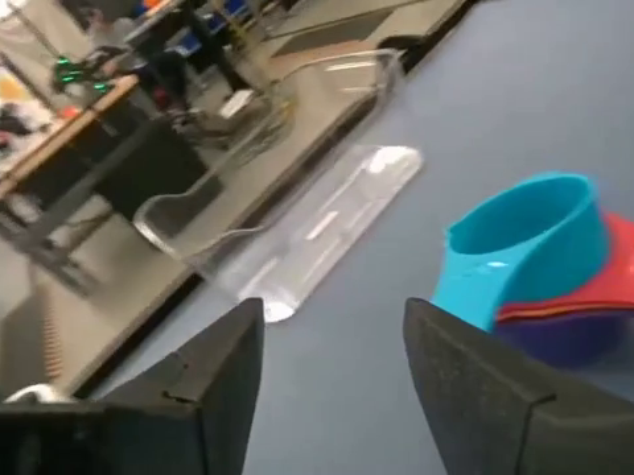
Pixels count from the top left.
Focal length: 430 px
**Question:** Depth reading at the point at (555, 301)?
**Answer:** approximately 19.5 centimeters

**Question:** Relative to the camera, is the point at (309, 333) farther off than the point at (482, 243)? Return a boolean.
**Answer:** true

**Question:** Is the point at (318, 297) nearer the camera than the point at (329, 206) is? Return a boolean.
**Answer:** true

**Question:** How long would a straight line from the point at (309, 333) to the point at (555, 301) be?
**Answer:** approximately 17.9 centimeters

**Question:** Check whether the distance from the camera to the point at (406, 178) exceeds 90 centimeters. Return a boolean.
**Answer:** false

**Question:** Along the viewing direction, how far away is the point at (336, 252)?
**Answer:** approximately 37.7 centimeters

